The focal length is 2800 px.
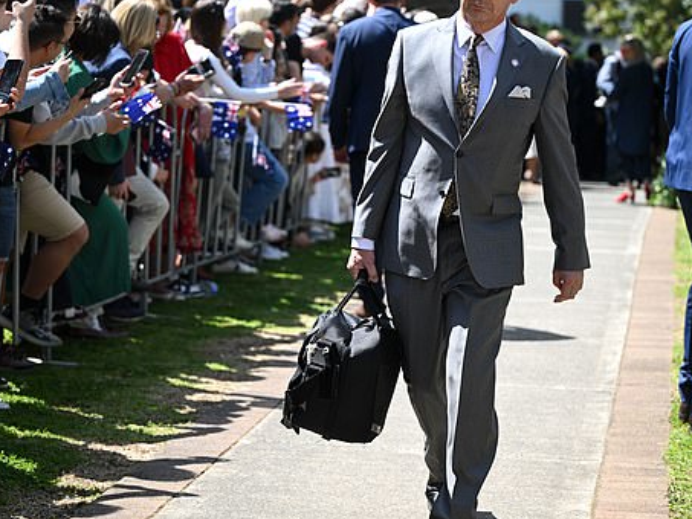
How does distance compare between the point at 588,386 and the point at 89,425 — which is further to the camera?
the point at 588,386

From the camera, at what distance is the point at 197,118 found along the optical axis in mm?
18399

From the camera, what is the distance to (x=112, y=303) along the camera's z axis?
17546 millimetres

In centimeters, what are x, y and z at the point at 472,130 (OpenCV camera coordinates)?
(43, -44, 947)

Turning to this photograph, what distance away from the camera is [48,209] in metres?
14.2

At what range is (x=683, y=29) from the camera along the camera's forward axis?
13532 mm

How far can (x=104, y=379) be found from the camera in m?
14.3

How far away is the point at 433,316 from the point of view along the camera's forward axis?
9.72 meters

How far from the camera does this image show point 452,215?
962 cm

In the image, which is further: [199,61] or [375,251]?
[199,61]

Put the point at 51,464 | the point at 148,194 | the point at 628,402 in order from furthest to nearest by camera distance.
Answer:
the point at 148,194
the point at 628,402
the point at 51,464

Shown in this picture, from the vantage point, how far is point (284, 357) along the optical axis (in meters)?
15.9

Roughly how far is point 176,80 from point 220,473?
5.97 m

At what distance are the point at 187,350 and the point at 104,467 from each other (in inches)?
184

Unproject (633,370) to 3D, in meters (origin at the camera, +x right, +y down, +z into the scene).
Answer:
(1.61, 0.62, 15.65)

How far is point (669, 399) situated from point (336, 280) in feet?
23.7

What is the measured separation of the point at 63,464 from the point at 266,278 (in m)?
9.98

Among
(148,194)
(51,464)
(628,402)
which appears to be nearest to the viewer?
(51,464)

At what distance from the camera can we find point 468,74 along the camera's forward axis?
9.62 meters

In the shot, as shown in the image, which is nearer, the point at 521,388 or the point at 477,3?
the point at 477,3

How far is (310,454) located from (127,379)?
8.81ft

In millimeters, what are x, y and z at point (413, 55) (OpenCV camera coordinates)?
(235, -712, 9766)

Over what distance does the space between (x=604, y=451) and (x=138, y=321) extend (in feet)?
18.2
